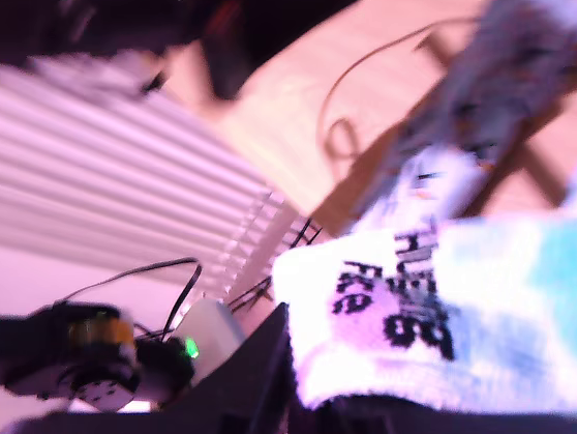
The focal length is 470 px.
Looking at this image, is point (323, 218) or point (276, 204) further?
point (276, 204)

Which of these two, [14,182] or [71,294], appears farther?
[71,294]

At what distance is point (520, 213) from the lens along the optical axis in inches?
12.55

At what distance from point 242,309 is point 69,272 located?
1.850 ft

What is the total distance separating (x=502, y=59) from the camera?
32.2cm

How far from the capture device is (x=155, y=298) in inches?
52.20

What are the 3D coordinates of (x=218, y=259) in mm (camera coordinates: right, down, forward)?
(-202, 123, 1353)

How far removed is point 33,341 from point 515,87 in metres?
0.412

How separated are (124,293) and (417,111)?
1064 millimetres

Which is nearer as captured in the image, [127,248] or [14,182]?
[14,182]

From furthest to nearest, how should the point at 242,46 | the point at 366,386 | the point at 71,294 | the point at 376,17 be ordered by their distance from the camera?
the point at 71,294
the point at 376,17
the point at 242,46
the point at 366,386

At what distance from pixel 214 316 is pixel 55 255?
0.740 m

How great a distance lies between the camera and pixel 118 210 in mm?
1096

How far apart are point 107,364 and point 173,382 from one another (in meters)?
0.090

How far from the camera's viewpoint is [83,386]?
397mm

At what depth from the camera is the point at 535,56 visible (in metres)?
0.317

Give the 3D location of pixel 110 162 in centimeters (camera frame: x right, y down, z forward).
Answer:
(-38.8, -11.9, 102.2)

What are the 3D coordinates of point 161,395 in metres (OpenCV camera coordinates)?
(-0.126, 0.177, 0.468)

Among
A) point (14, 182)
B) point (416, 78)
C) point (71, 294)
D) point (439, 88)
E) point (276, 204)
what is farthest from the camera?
point (276, 204)

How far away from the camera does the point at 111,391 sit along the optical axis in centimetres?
41.7

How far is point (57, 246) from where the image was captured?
3.509ft

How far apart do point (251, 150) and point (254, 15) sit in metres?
0.327

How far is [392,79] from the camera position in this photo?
42.8cm
